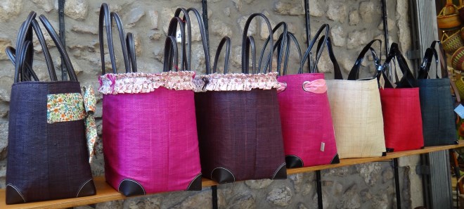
Camera-to-black leather handle located at [109, 37] range?
1.95 meters
Find the depth of the magenta tote bag located at [148, 127].
1.85 meters
Depth of the handbag located at [46, 127] from the viewer?
1.76 meters
From the camera's point of view, which is nearer: the red tote bag located at [401, 108] or the floral ruffled trim located at [145, 81]?
the floral ruffled trim
Say the depth of the fabric bow located at [90, 119].
1.85 meters
Between the spot at pixel [409, 107] and the spot at pixel [321, 159], which is at greater depth?
the spot at pixel [409, 107]
Which object lies further away from the lens, the spot at pixel [410, 43] or the spot at pixel [413, 133]?
the spot at pixel [410, 43]
